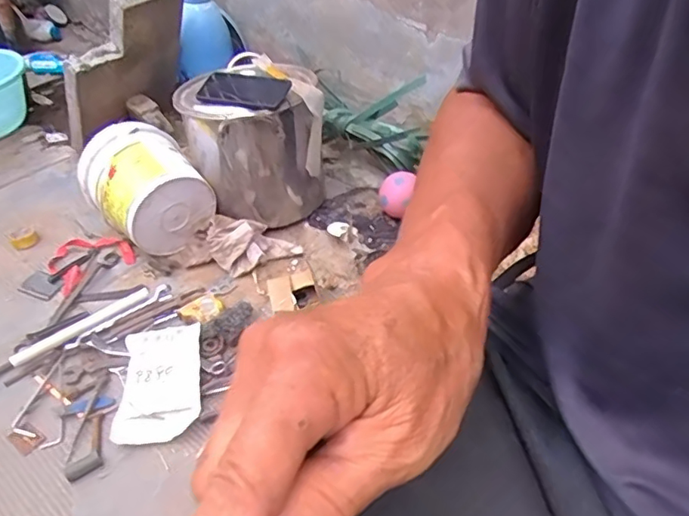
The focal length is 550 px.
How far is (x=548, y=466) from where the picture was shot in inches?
10.32

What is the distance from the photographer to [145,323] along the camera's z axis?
3.098 feet

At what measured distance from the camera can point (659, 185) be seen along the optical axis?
0.19 meters

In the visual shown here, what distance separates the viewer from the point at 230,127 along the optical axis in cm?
98.6

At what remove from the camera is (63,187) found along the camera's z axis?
1.26 m

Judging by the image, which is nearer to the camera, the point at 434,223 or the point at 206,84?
the point at 434,223

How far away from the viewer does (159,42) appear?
4.304 ft

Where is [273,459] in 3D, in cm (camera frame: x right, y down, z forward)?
(-1.9, 5.5, 15.0)

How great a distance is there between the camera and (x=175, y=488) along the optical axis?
0.74 m

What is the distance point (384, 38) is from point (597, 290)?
1.06m

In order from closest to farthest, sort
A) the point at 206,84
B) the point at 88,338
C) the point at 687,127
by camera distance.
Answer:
the point at 687,127, the point at 88,338, the point at 206,84

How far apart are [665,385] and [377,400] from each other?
0.452 feet

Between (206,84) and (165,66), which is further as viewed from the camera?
(165,66)

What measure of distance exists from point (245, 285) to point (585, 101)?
0.85 meters

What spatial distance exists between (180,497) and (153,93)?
106.5cm

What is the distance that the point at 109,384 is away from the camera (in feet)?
2.81

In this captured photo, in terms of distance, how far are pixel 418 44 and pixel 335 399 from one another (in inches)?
43.03

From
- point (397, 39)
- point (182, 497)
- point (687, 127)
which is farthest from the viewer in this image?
point (397, 39)

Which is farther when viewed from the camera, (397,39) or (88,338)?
(397,39)

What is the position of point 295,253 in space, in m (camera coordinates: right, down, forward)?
(-0.094, -0.008, 1.073)

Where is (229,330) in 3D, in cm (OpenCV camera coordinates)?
(-18.2, 11.5, 87.6)

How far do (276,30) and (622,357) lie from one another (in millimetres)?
1303

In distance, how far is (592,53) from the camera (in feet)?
0.70
